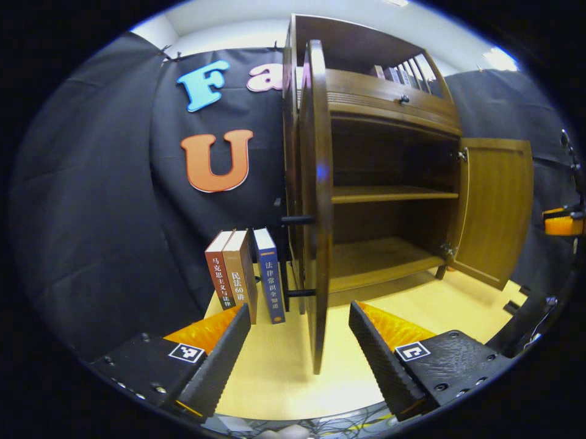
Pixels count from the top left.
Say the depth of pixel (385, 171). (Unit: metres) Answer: 0.713
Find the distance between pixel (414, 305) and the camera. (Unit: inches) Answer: 18.7
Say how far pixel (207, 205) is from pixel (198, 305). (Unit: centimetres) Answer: 62.3
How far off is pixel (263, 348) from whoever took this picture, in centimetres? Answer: 37.8
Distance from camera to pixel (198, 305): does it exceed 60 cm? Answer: Yes
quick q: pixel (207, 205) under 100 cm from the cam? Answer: Yes
